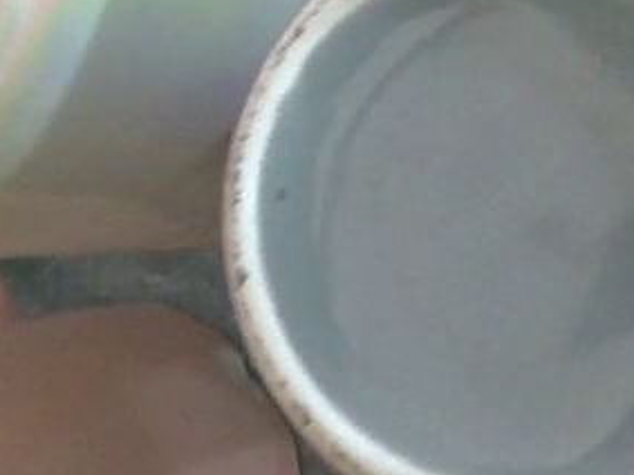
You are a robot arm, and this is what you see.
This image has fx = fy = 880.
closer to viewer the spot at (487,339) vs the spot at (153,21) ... spot at (487,339)
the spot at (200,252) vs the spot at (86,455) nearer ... spot at (86,455)
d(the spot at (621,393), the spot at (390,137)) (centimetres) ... 2.9
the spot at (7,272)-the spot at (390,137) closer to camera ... spot at (390,137)
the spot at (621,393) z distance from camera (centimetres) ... 6.8
